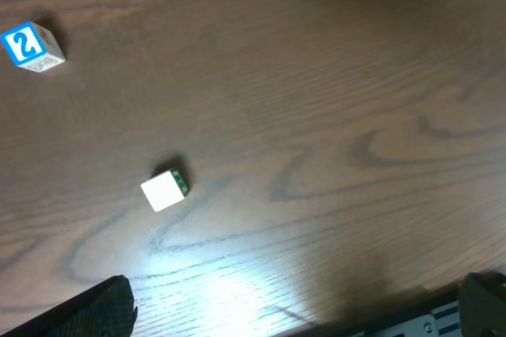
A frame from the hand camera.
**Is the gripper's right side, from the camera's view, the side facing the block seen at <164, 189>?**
no

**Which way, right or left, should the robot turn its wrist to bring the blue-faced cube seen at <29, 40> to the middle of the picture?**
left

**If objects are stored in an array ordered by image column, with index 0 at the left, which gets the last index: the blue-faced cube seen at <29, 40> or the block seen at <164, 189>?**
the block

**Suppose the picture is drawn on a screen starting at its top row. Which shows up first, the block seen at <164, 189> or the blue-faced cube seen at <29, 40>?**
the blue-faced cube

